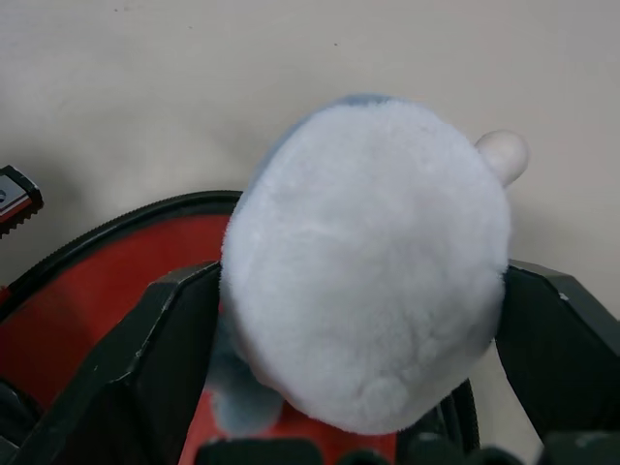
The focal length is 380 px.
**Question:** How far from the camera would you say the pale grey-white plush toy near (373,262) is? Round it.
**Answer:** 3in

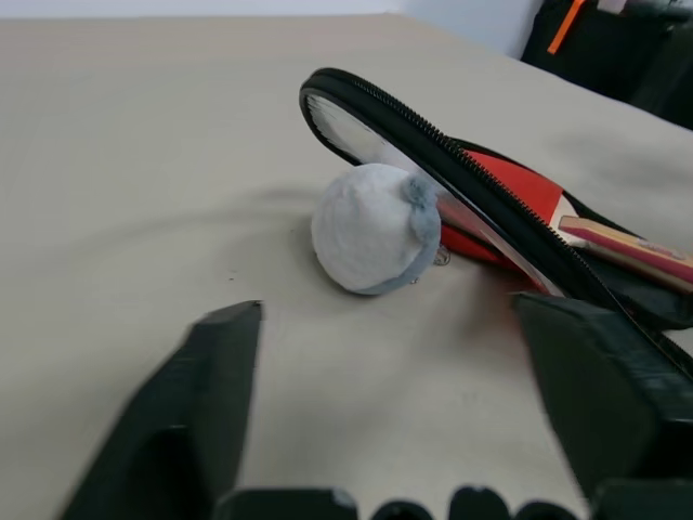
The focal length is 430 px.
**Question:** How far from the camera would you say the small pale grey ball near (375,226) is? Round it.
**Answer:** 8in

